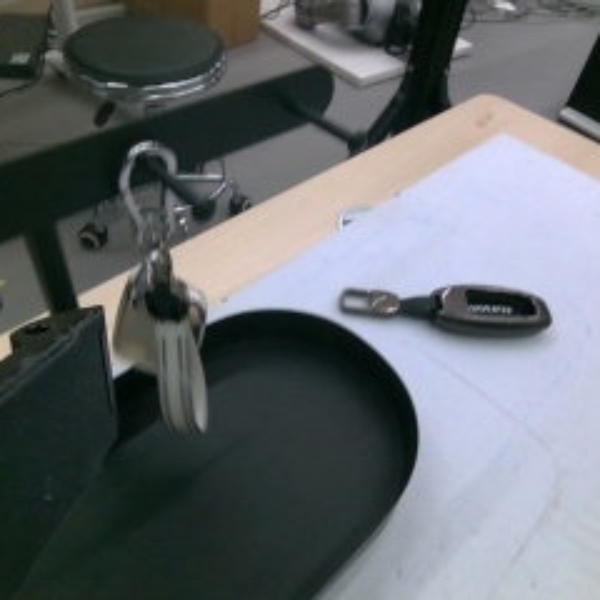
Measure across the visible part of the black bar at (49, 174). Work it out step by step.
True span: about 2.1 cm
Edge pixels: (40, 150), (65, 215)
Span in the image = sqrt((65 - 40)^2 + (215 - 150)^2) = 70 px
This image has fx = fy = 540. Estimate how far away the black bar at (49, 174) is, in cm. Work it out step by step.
Distance from the camera = focal length * true span / span in the image = 540 * 2.1 / 70 = 16.2 cm
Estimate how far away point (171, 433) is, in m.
0.310
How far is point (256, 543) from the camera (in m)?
0.275
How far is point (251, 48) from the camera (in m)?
2.172
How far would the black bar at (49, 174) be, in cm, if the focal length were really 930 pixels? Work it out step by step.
Distance from the camera = focal length * true span / span in the image = 930 * 2.1 / 70 = 27.9 cm
